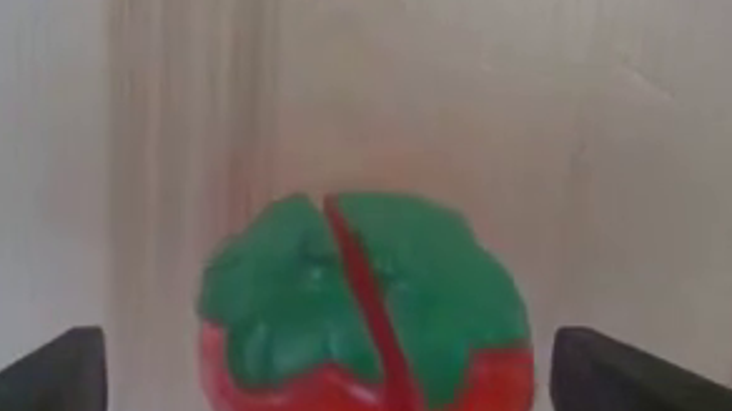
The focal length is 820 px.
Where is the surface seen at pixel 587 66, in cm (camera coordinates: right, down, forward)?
(3.4, -2.1, 13.1)

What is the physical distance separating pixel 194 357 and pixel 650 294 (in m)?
0.078

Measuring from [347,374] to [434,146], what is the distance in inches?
1.98

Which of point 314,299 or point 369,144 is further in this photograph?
point 369,144

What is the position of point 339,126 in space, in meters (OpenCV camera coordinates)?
(-0.005, -0.013, 0.132)

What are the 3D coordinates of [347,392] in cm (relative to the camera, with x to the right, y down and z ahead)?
(-0.2, 2.2, 9.4)

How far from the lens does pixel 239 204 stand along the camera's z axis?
0.440 feet

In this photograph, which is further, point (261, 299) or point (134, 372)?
point (134, 372)

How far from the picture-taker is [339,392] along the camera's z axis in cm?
9.4

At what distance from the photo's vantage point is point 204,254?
136 mm

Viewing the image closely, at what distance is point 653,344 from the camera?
143mm

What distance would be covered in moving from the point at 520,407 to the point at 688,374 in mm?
21

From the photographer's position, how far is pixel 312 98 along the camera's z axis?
130mm

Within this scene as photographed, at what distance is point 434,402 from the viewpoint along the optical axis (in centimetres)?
9.6

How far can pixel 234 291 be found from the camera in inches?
4.07

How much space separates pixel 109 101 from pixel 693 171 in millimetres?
94

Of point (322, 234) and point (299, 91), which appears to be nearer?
point (322, 234)

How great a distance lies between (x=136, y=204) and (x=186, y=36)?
29 mm

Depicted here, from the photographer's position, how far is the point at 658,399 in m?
0.087

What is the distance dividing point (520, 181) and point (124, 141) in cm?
6.5

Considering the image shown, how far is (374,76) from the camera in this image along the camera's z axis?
0.130 meters
